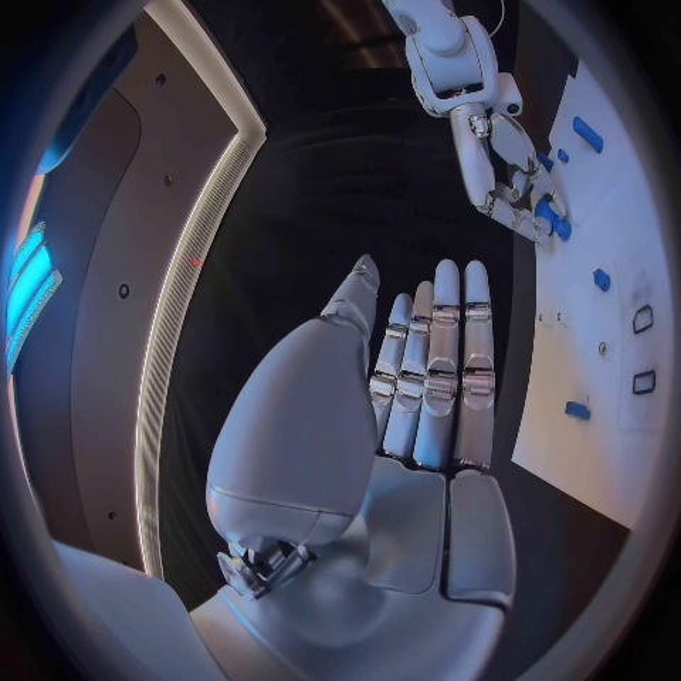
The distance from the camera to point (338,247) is 65 centimeters.
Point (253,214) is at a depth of 89 centimeters.
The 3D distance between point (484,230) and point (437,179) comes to 24 centimeters.
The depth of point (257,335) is 71 centimeters.
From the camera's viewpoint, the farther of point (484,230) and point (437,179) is point (437,179).
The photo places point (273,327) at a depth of 69 centimeters.
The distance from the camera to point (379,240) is 60 centimeters.
